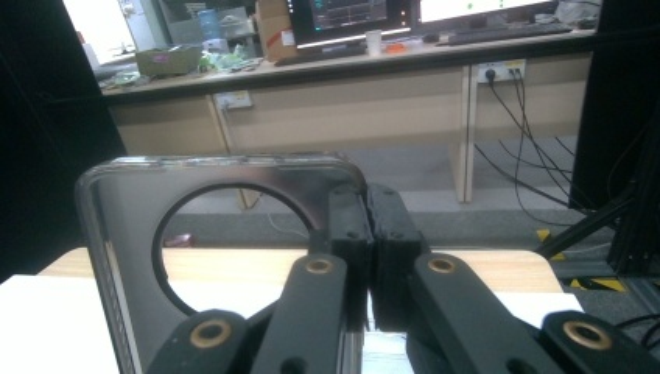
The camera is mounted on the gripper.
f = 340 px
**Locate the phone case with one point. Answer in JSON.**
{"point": [133, 226]}

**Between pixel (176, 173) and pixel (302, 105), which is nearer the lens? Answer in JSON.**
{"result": "pixel (176, 173)"}

